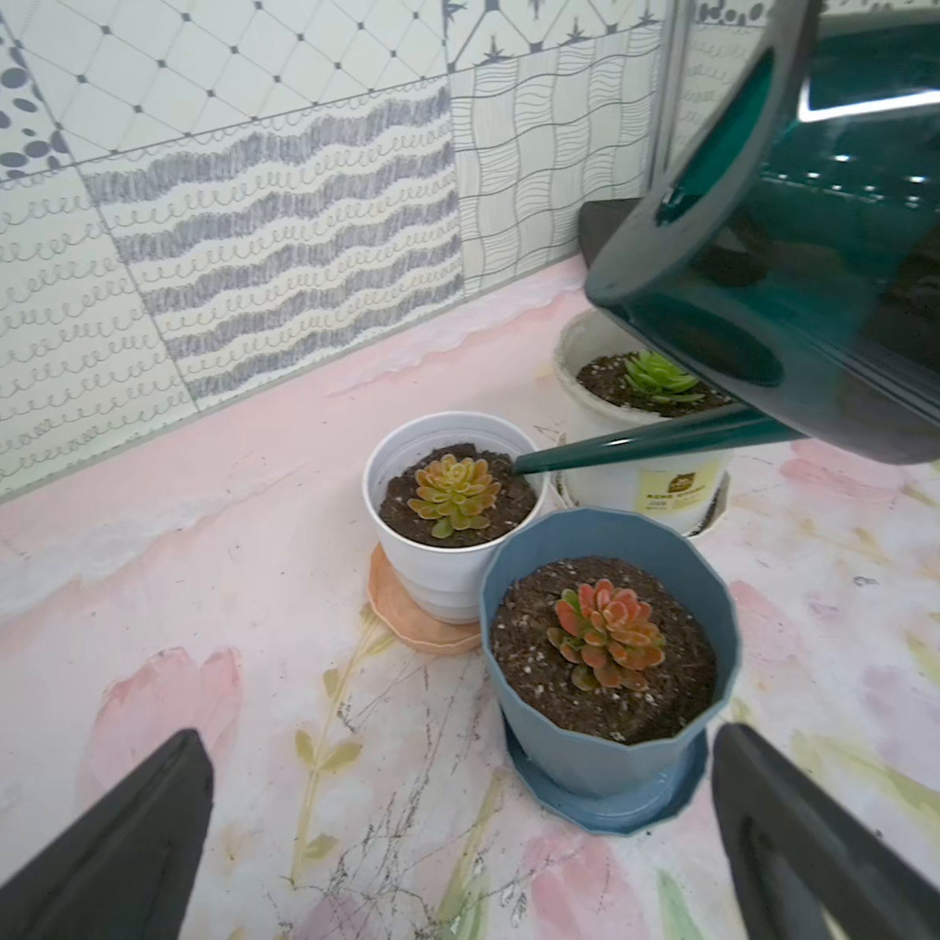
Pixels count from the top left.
wrist-cam end effector alignment to the blue pot seen at [594, 765] ... Right: 6.5 cm; down: 15.6 cm
gripper-frame up/down to the watering can ... Up: 7.4 cm
the white pot seen at [437, 573] offset left or right of the jaws ... Left: 1.6 cm
forward reach from fingertips to the watering can ... 11.9 cm
the white pot seen at [437, 573] along-axis offset from fingertips ... 21.3 cm
